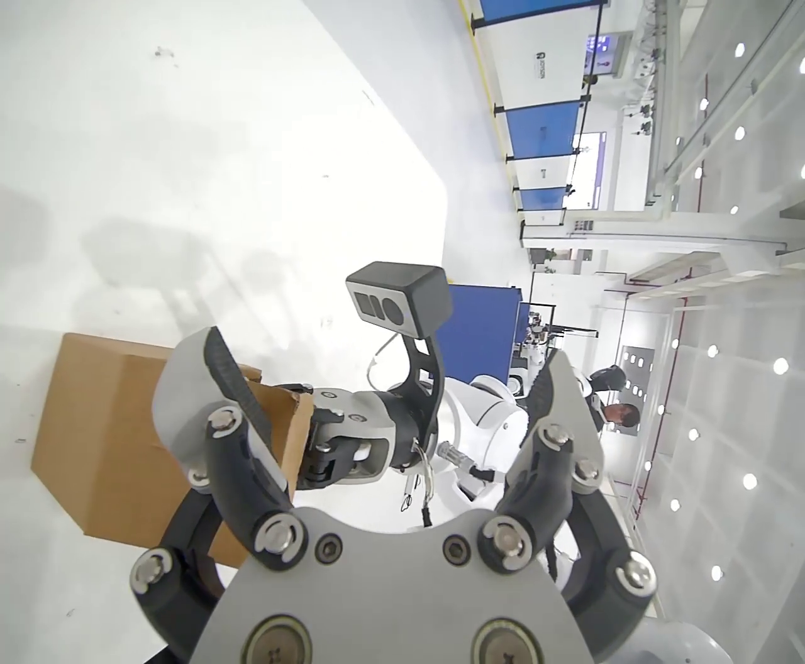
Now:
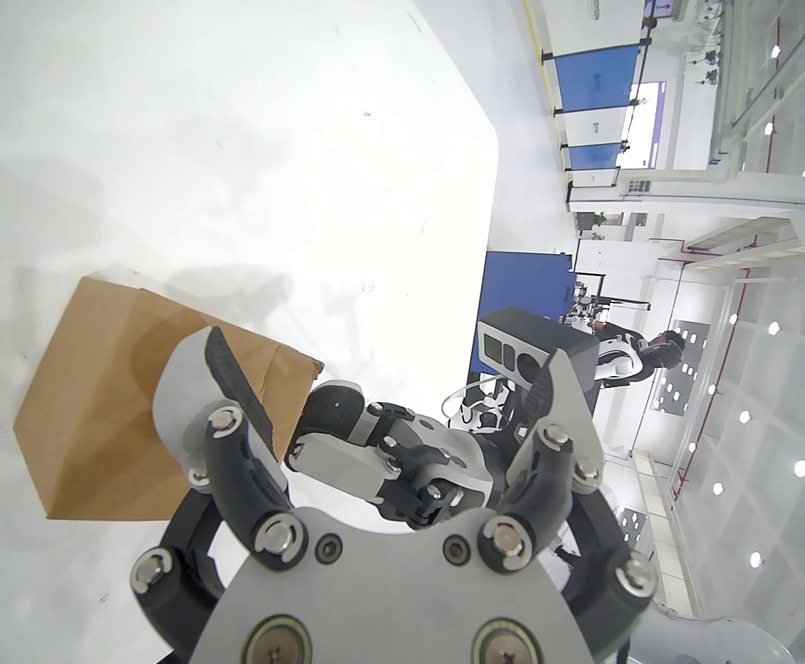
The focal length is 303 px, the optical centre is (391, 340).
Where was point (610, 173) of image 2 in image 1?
[558, 213]
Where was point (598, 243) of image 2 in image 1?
[550, 275]
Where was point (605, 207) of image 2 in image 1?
[555, 243]
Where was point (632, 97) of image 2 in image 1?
[575, 146]
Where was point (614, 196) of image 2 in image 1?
[562, 234]
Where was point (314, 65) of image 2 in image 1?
[278, 138]
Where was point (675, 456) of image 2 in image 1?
[632, 475]
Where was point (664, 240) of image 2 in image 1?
[608, 273]
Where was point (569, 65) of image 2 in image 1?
[518, 118]
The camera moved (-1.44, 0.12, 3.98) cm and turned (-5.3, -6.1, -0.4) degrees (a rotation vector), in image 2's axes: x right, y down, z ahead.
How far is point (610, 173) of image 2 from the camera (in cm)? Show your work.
Same point in image 1: (558, 213)
Lens distortion: too large to triangulate
Estimated depth ≈ 535.3 cm
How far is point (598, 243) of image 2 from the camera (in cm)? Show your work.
Same point in image 1: (550, 275)
Lens distortion: small
With the camera's turn undone = (550, 275) rotated by (5.3, 6.1, 0.4) degrees = (599, 241)
Shift in y = 241 - 243 = -2 px, too small to triangulate
Estimated depth ≈ 655.6 cm
